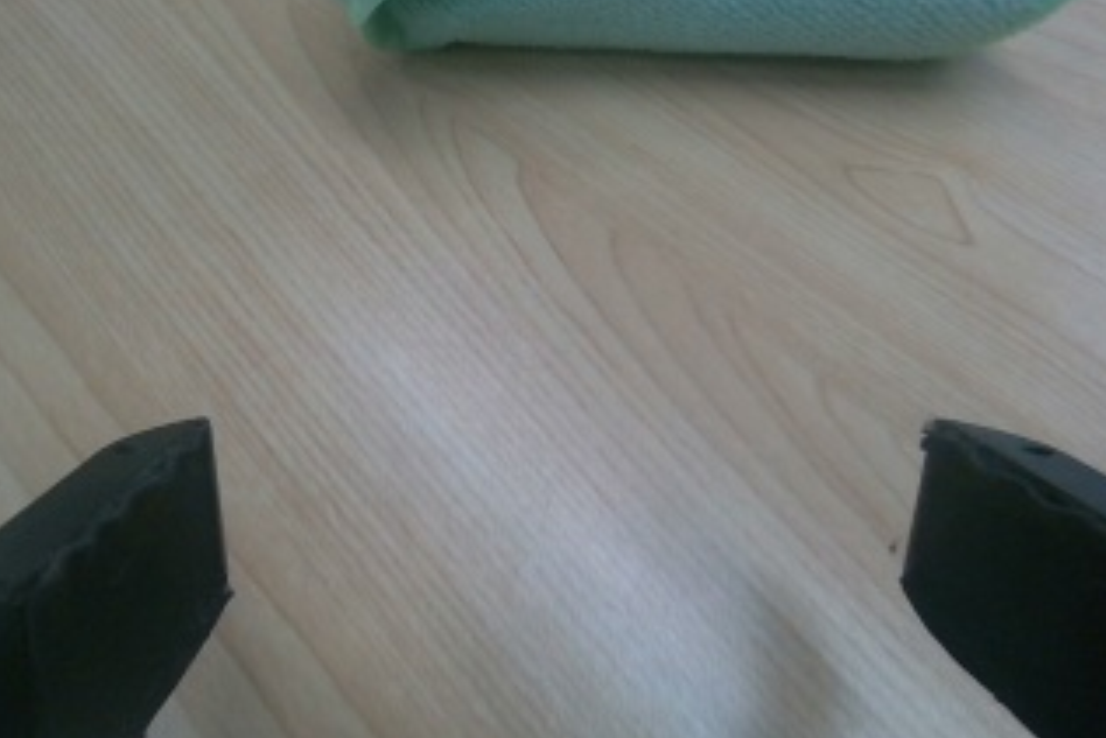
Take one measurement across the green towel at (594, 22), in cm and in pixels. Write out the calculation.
Physical size ≈ 15.0 cm
Edge pixels: (355, 22), (1034, 22)
Size in pixels = 1034 - 355 = 679 px
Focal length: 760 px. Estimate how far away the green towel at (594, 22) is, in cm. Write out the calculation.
Depth = focal length × physical size / size in pixels = 760 × 15.0 / 679 = 16.8 cm
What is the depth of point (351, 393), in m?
0.153
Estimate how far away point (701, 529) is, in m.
0.135
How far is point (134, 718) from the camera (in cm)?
7.3
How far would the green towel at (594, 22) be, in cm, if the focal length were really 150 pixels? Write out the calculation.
Depth = focal length × physical size / size in pixels = 150 × 15.0 / 679 = 3.3 cm
